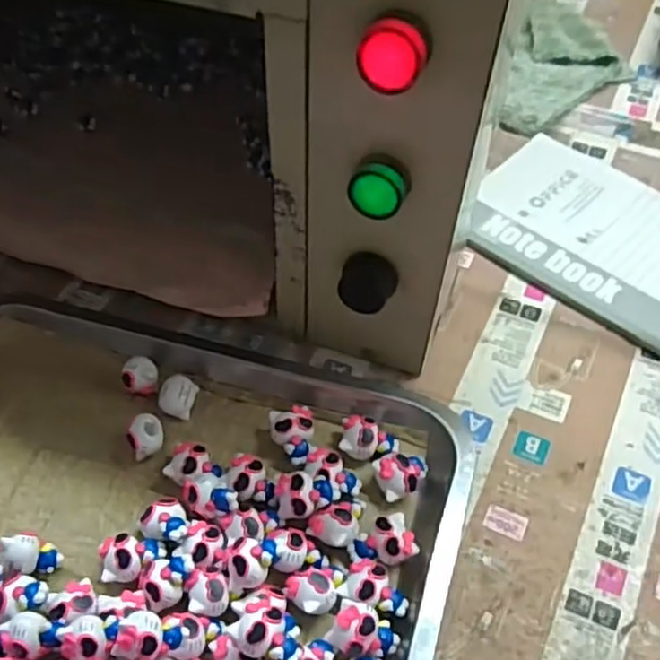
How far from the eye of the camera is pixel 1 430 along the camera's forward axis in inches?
16.62

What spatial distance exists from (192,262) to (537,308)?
0.794 feet

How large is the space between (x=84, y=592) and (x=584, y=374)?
333 millimetres

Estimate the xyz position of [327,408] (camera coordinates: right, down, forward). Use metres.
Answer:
(-0.003, 0.052, 0.446)

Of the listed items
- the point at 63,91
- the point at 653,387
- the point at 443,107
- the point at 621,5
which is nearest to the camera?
the point at 443,107

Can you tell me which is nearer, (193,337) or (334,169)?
(334,169)

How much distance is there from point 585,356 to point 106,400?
1.020ft

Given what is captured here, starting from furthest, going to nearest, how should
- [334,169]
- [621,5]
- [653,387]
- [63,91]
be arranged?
1. [621,5]
2. [63,91]
3. [653,387]
4. [334,169]

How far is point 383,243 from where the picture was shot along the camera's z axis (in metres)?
0.399

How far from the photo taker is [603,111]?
0.649 m

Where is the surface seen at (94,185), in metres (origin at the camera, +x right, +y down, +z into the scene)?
(-0.185, -0.109, 0.559)

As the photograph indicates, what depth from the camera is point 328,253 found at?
417 millimetres

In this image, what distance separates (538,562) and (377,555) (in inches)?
3.65

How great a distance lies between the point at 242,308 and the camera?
18.93 inches

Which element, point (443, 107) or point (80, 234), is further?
point (80, 234)

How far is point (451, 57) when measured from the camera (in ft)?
1.027

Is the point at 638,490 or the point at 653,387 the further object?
the point at 653,387

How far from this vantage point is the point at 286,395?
0.449 metres

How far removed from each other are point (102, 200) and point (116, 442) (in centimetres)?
21.1

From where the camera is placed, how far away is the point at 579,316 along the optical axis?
503mm

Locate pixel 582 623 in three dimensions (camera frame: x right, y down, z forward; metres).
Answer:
(0.132, 0.156, 0.366)

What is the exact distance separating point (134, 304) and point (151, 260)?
36mm

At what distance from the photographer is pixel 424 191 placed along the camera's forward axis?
0.364 m
